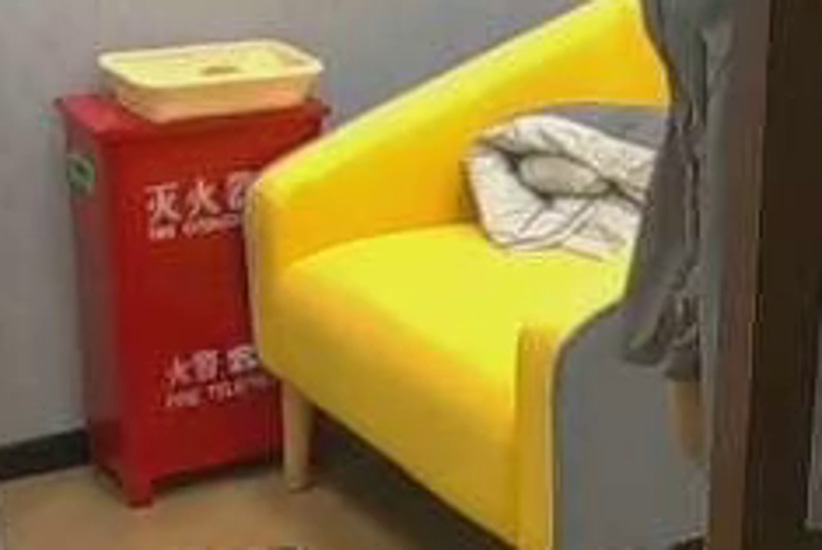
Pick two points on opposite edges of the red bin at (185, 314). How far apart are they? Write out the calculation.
True size ≈ 52.5 cm
Edge pixels: (180, 472), (192, 119)
Size in the image = √((192 − 180)² + (472 − 119)²) = 353 px
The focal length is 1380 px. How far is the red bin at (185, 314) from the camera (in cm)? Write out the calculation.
Depth = focal length × true size / size in the image = 1380 × 52.5 / 353 = 205.2 cm
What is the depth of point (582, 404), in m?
1.437
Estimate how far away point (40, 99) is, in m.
1.979
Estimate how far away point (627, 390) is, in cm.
146.7
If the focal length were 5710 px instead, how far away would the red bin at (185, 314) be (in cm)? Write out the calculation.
Depth = focal length × true size / size in the image = 5710 × 52.5 / 353 = 849.2 cm
